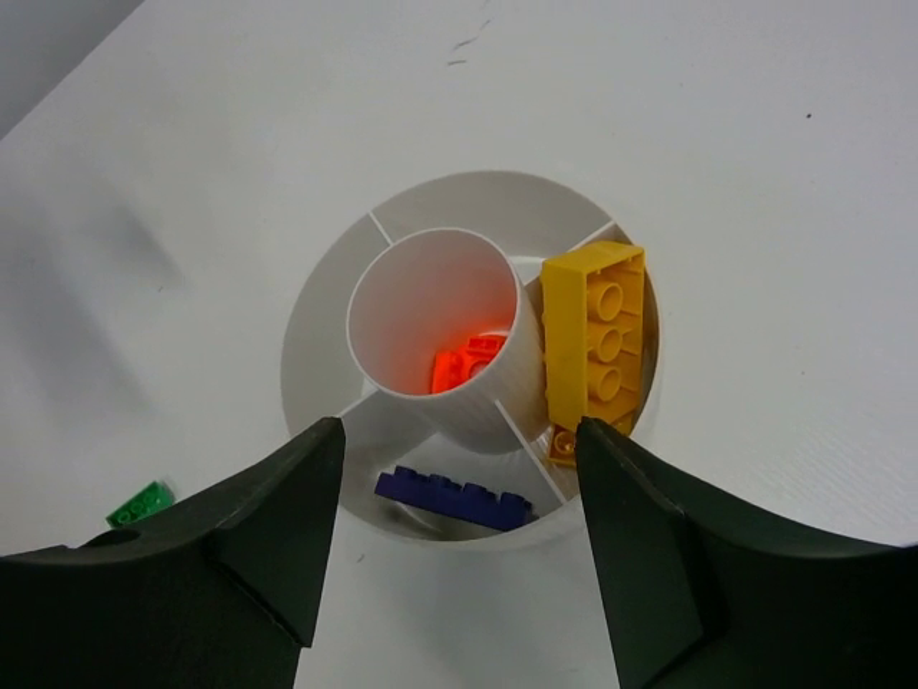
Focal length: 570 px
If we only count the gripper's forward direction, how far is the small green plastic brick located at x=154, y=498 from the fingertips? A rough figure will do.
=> 3in
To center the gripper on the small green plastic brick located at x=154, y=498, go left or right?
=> Left
